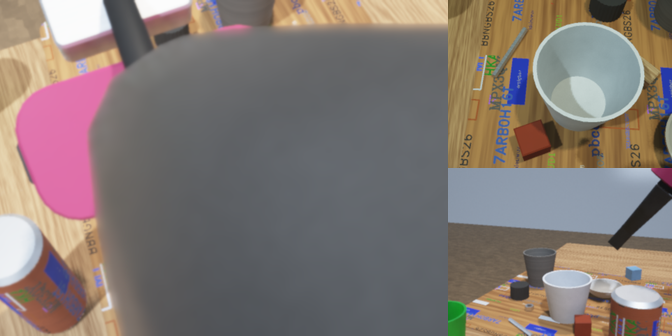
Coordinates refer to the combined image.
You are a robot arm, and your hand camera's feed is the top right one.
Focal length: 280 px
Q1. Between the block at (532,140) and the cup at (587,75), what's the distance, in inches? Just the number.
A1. 3.8

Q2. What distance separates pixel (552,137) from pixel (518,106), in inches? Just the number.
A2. 1.9

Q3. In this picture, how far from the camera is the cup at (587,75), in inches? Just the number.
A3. 11.7

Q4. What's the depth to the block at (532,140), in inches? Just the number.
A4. 9.7

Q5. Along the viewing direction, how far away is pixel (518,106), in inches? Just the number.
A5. 11.3

